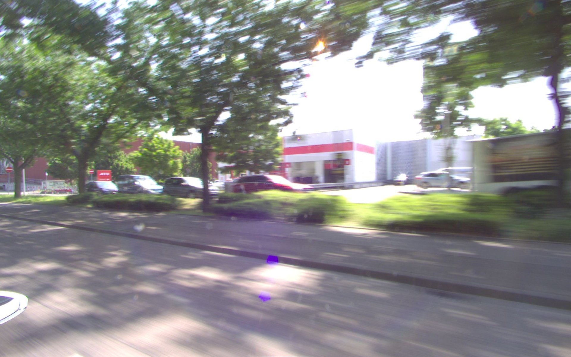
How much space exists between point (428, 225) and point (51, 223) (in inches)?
525

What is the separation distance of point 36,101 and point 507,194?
66.5 feet

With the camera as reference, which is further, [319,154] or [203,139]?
[319,154]

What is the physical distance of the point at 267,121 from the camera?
11.4m

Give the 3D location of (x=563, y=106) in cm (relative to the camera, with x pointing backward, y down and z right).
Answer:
(-668, -170, 635)

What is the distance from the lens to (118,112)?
1773 centimetres

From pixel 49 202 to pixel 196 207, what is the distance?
11.8 metres

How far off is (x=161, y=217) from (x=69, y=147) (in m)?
11.5

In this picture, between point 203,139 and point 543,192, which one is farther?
point 203,139

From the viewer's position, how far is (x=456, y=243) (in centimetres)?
615

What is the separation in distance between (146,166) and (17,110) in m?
17.4

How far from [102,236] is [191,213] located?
3.66m

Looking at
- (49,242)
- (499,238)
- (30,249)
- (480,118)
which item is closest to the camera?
(499,238)

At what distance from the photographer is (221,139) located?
13.4 metres

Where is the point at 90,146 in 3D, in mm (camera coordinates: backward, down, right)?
(-17476, -2137, -11672)

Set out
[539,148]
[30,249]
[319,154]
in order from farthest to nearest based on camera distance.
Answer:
[319,154] → [539,148] → [30,249]

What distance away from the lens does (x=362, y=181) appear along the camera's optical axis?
3829 cm

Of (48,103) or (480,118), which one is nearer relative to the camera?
(48,103)

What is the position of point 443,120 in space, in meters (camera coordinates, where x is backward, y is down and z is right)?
(-20.50, -4.30, 11.07)

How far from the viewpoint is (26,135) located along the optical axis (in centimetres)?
1738

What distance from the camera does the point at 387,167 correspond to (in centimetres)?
4987

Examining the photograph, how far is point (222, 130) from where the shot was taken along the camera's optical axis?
490 inches

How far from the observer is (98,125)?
18.1 metres
